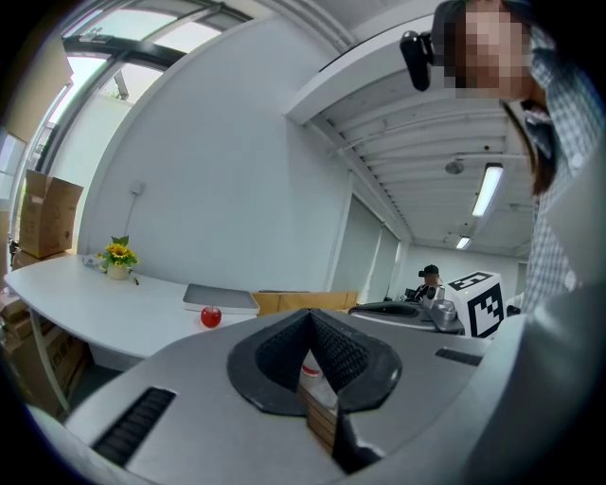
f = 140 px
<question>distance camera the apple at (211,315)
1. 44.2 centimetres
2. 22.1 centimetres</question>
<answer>1</answer>
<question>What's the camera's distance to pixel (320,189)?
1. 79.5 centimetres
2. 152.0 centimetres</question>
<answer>2</answer>
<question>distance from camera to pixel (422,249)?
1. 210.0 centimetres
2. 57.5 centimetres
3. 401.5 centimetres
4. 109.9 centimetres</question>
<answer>3</answer>
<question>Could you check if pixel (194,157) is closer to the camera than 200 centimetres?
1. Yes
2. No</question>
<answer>1</answer>
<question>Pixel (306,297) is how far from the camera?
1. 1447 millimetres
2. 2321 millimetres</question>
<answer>1</answer>
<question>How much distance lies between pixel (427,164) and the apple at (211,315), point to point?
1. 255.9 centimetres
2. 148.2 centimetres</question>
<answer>1</answer>
